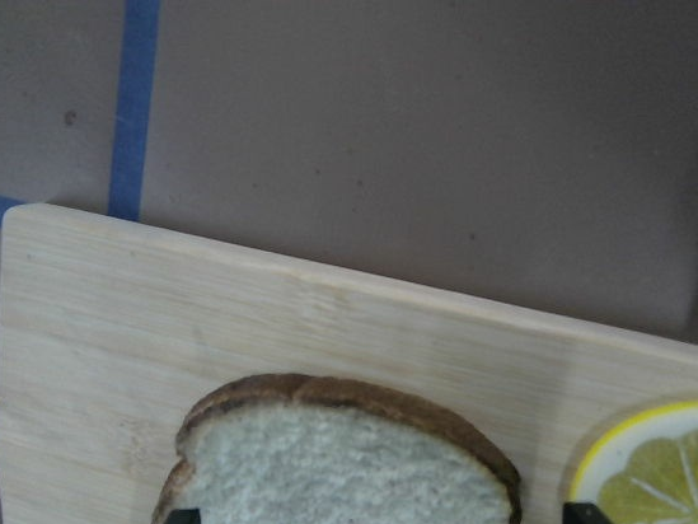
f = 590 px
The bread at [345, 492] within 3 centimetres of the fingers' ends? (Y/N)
Y
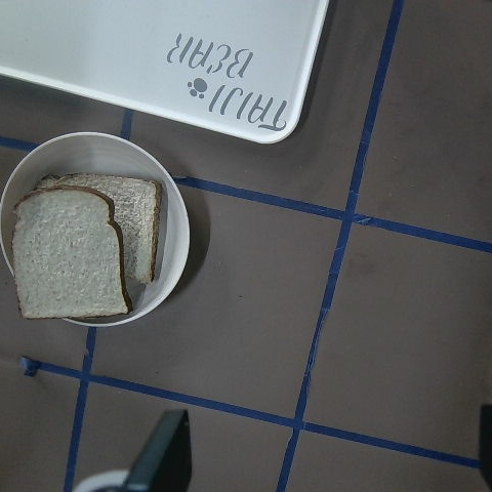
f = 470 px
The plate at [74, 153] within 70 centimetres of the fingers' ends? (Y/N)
Y
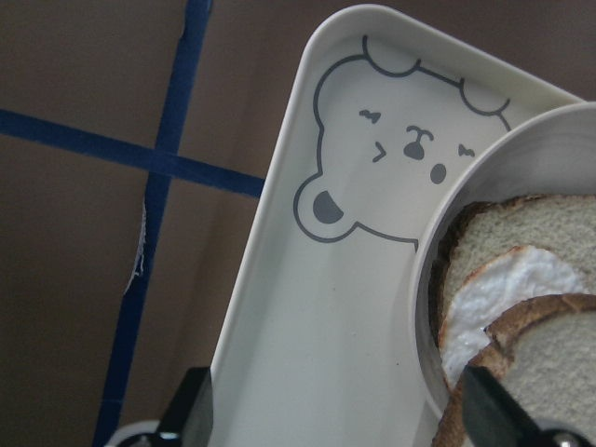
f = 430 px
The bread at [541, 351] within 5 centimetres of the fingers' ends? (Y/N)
N
